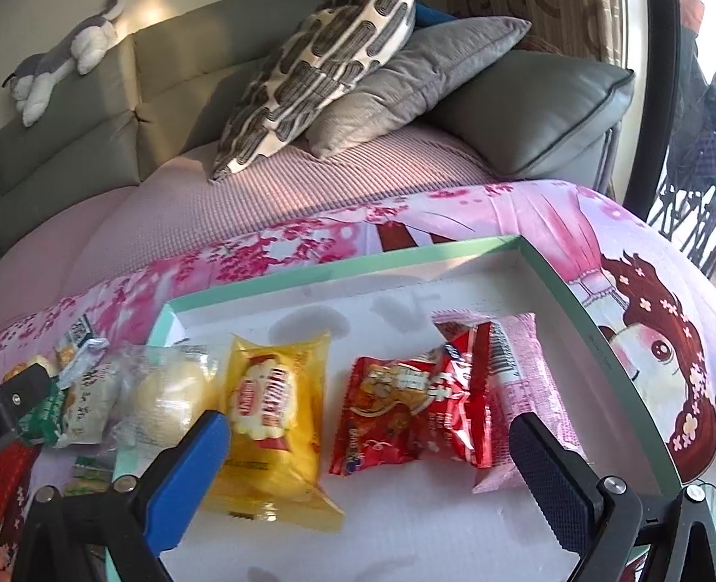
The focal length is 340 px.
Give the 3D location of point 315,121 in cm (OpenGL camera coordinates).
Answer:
(-6.5, 25.8, -46.2)

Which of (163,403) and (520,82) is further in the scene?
(520,82)

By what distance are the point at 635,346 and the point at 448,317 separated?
148 millimetres

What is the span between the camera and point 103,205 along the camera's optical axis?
676mm

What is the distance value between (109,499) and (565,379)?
8.82 inches

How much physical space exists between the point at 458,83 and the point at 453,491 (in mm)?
528

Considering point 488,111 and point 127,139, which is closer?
point 488,111

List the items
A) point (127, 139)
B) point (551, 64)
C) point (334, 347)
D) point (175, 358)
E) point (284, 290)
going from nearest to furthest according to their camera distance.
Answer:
point (175, 358) < point (334, 347) < point (284, 290) < point (551, 64) < point (127, 139)

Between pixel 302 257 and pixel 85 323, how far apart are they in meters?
0.233

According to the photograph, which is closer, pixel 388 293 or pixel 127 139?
pixel 388 293

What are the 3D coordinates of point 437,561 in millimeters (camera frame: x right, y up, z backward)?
(37, -125, -115)

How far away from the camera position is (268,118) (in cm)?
42.1

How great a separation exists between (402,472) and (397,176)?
1.185ft

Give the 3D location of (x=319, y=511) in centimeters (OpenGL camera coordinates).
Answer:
(-1.7, -9.5, -12.2)

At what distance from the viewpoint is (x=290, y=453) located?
0.127 m

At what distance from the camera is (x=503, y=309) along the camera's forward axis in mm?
226

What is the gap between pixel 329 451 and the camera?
0.167 meters

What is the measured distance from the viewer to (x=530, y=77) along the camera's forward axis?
37.8 cm

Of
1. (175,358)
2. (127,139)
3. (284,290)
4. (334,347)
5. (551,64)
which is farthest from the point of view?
(127,139)

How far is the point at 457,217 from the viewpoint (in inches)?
12.45

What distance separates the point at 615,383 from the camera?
146mm

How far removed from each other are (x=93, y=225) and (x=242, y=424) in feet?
2.536

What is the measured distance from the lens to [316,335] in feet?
0.756
